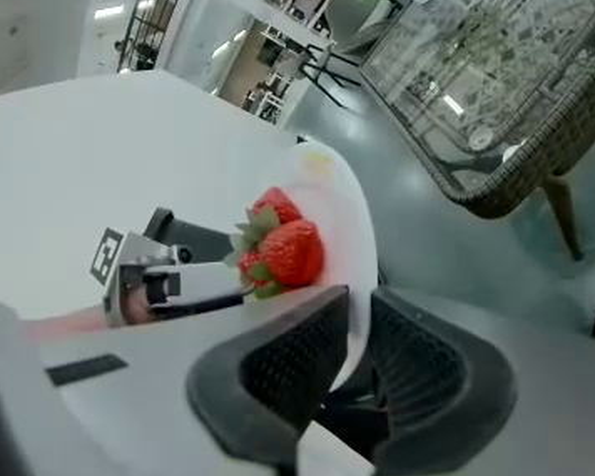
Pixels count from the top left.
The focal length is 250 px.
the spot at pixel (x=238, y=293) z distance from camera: 0.20 m
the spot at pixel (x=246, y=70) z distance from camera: 4.53 m
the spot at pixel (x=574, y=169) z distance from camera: 0.47 m
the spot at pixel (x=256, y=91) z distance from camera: 4.65 m
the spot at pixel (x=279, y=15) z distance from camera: 2.99 m
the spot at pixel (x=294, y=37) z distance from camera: 3.18 m
